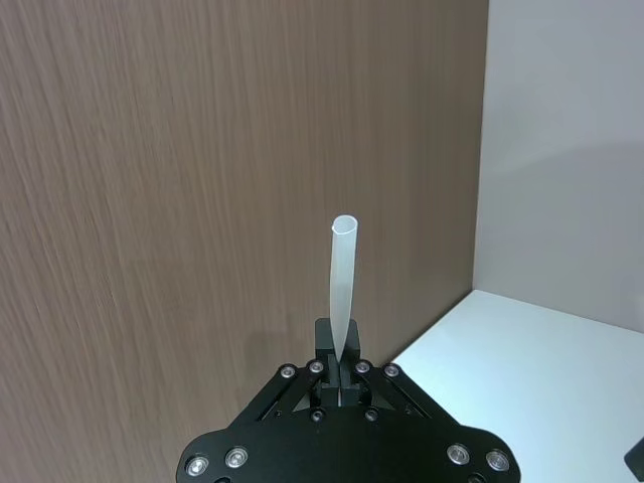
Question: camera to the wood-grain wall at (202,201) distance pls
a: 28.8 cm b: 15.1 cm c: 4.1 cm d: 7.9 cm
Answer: a

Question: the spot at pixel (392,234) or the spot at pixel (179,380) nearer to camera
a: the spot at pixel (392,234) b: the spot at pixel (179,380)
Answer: b

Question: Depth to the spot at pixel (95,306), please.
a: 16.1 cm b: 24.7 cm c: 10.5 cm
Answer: b

